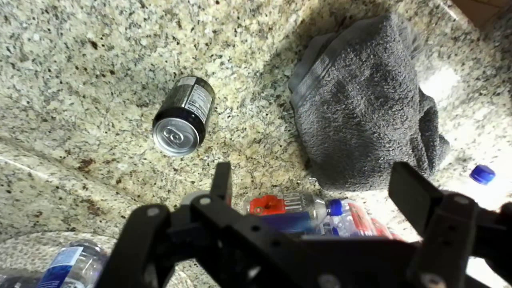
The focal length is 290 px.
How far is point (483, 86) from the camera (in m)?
0.44
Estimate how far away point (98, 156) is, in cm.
47.3
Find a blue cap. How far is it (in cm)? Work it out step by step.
Pixel: (482, 174)
Edge pixels: (476, 182), (488, 166)
Apparent span = sqrt((488 - 476)^2 + (182 - 166)^2) = 20 px
Actual span: about 3.3 cm
Depth = focal length * actual span / apparent span = 290 * 3.3 / 20 = 47.9 cm
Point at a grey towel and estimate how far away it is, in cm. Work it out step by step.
Pixel: (359, 108)
Edge pixels: (297, 129), (421, 89)
Apparent span = sqrt((421 - 297)^2 + (129 - 89)^2) = 130 px
Actual span: about 16.8 cm
Depth = focal length * actual span / apparent span = 290 * 16.8 / 130 = 37.5 cm
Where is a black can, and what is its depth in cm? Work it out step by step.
Pixel: (182, 115)
Edge pixels: (158, 109), (207, 122)
Apparent span = sqrt((207 - 158)^2 + (122 - 109)^2) = 51 px
Actual span: about 5.9 cm
Depth = focal length * actual span / apparent span = 290 * 5.9 / 51 = 33.5 cm
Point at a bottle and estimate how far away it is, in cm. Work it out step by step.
Pixel: (280, 209)
Edge pixels: (251, 213), (341, 213)
Apparent span = 341 - 251 = 90 px
Actual span: about 16.3 cm
Depth = focal length * actual span / apparent span = 290 * 16.3 / 90 = 52.5 cm
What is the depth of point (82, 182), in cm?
41.4
